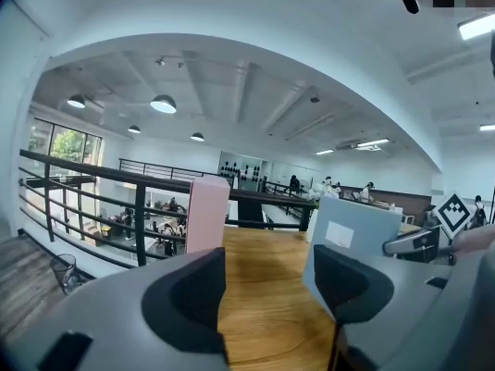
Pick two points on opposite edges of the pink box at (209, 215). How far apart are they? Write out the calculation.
Real size: about 6.2 cm
Opposite edges: (186, 212), (225, 217)
Size in the image = sqrt((225 - 186)^2 + (217 - 212)^2) = 39 px
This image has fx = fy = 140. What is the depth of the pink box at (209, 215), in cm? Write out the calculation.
Depth = focal length * real size / size in the image = 140 * 6.2 / 39 = 22.3 cm
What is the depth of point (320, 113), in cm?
413.8
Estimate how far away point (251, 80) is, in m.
3.274
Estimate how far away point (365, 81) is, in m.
1.214
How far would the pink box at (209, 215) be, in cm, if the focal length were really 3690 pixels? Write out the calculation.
Depth = focal length * real size / size in the image = 3690 * 6.2 / 39 = 586.6 cm
